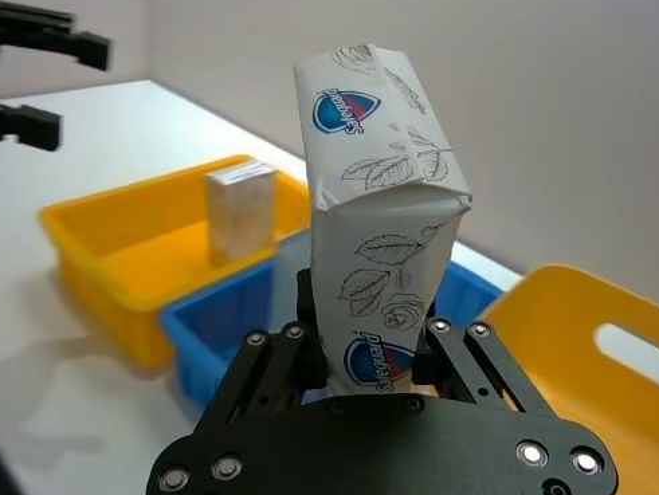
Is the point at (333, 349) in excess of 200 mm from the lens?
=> no
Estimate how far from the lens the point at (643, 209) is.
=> 507 mm
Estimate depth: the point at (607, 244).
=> 545 mm
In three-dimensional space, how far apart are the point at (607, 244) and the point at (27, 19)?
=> 540 mm
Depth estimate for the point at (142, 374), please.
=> 437 mm
